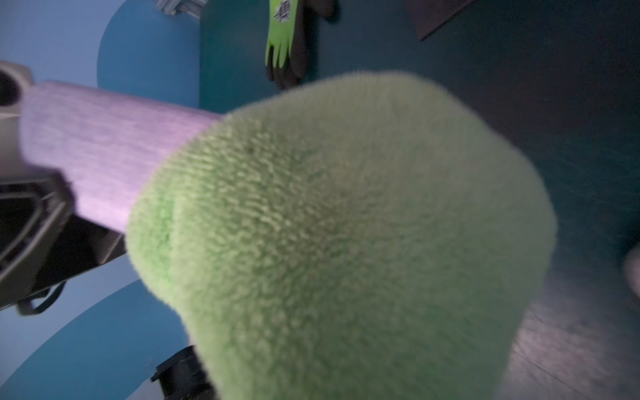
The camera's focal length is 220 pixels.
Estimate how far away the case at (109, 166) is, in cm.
8.1
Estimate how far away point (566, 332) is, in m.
0.18
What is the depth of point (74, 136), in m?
0.09
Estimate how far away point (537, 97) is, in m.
0.19
